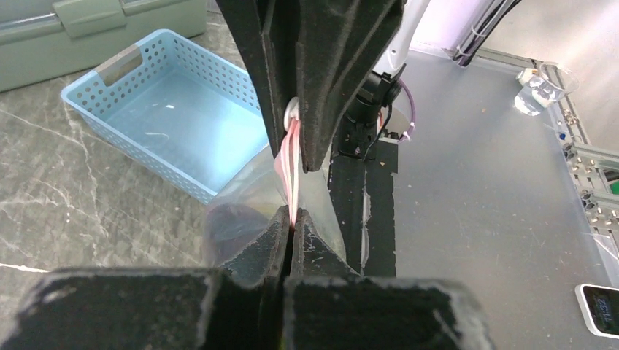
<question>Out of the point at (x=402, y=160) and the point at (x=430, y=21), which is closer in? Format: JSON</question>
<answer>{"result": "point at (x=402, y=160)"}</answer>
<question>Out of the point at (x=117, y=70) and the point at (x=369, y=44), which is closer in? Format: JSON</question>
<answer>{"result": "point at (x=369, y=44)"}</answer>
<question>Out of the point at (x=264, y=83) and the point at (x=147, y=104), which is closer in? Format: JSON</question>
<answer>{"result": "point at (x=264, y=83)"}</answer>
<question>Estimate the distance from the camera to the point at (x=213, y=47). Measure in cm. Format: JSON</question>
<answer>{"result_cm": 66.0}</answer>
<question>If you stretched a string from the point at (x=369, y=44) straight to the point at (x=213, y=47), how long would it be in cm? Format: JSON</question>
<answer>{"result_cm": 61.6}</answer>
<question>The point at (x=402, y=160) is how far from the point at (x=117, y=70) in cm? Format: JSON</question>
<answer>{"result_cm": 50.7}</answer>
